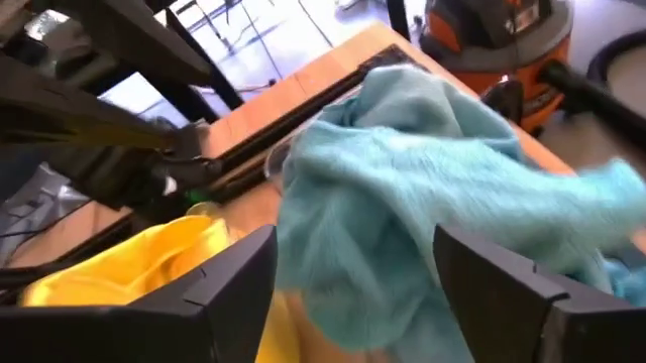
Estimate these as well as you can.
the teal-blue microfiber towel at 407,164 depth along approach from fingertips ... 93 millimetres
fingertips to the yellow towel at 146,261 along approach axis ... 148 millimetres
required lateral move for the teal-blue microfiber towel at 407,164 ... Right
the yellow towel at 146,261 left/right of gripper ... Left
required vertical end effector shift to the yellow towel at 146,261, wrist frame ... 111 millimetres down
